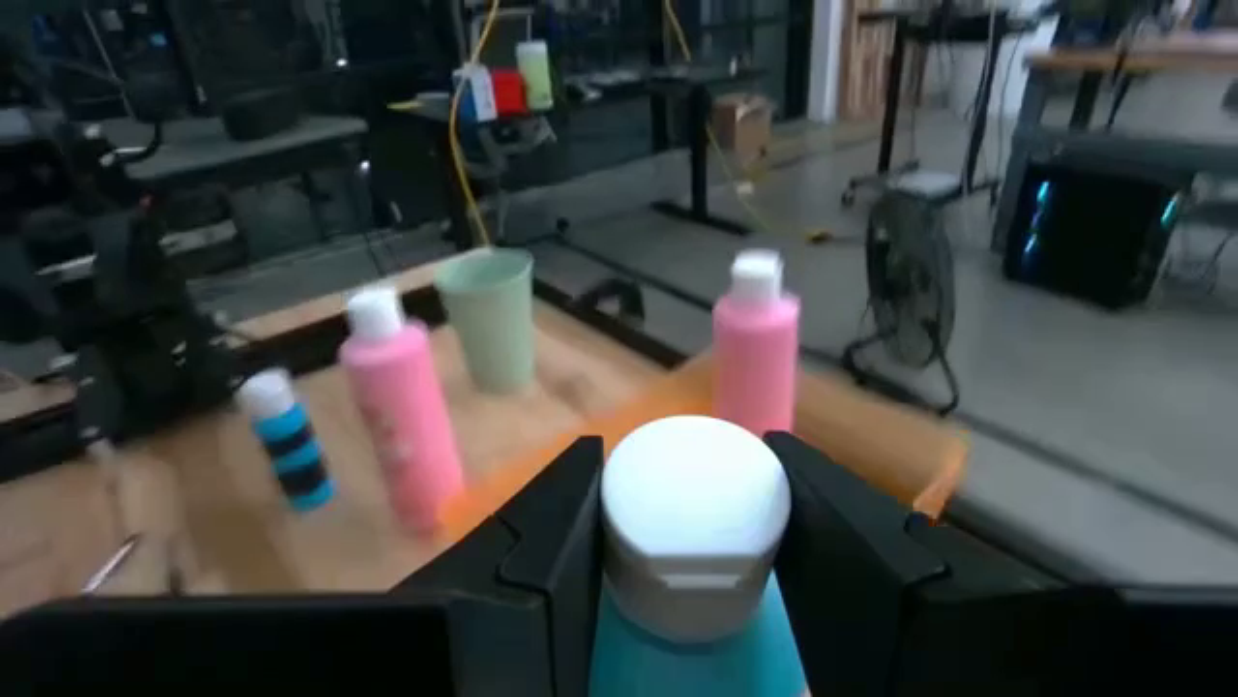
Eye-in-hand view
1. If the robot exchanged the positions of the green cup and the pink bottle at 755,310, would the pink bottle at 755,310 appear on the left or right of the green cup?
a: left
b: right
a
2. If the photo were cut along a vertical line running between the pink bottle at 755,310 and the white cap at 376,310, which piece would hold the pink bottle at 755,310, the left or right one?
a: left
b: right
b
3. Should a claim that the green cup takes up less space than the white cap at 376,310 be corrected?
a: yes
b: no
a
